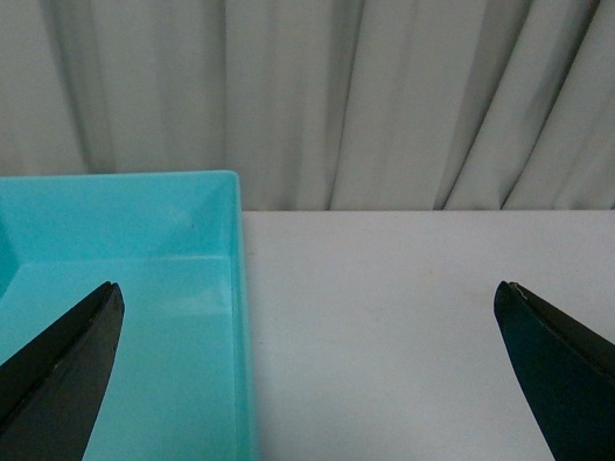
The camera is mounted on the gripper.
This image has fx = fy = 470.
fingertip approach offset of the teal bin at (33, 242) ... 30.2 cm
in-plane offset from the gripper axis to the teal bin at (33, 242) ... left 23.8 cm; down 21.3 cm
